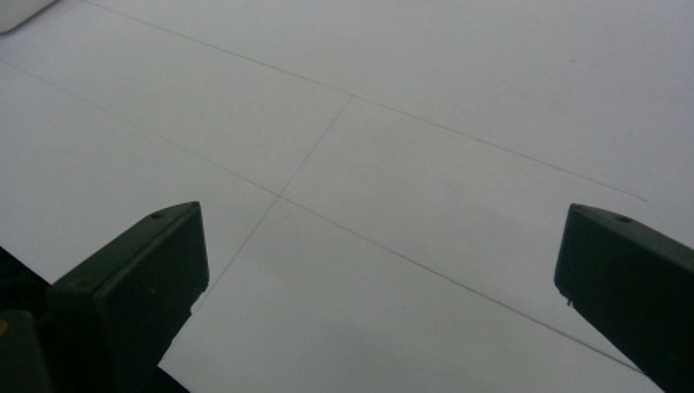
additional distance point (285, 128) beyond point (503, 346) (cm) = 7.7
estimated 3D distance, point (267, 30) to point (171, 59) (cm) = 8.3
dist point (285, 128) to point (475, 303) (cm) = 16.2
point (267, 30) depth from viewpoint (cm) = 29.9
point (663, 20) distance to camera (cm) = 26.5
